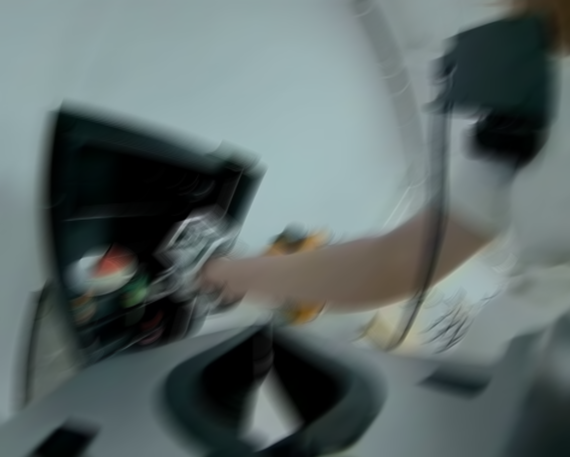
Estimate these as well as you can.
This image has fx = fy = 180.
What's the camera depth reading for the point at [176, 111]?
0.703 m
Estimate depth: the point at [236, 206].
0.445 m
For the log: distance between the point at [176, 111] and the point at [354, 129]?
1.494 m
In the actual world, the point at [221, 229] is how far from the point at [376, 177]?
2.570 m
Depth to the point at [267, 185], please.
1.309 m
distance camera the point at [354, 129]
1.561 m
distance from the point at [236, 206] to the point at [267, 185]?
0.900 m
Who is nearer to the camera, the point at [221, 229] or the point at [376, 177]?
the point at [221, 229]
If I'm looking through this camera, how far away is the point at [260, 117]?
0.988 m
